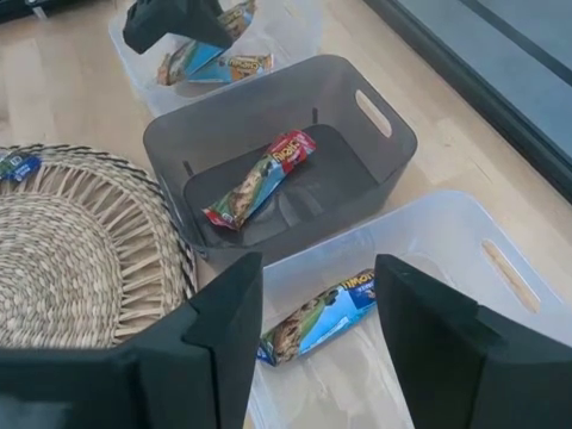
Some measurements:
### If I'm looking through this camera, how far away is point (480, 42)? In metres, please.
Approximately 1.583 metres.

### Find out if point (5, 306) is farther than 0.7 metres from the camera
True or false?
False

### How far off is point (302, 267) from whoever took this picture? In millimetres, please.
Its depth is about 295 millimetres.

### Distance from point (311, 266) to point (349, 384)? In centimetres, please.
Just about 9.2 centimetres.

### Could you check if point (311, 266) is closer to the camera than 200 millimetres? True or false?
False

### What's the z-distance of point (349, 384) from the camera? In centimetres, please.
Roughly 29.0 centimetres.

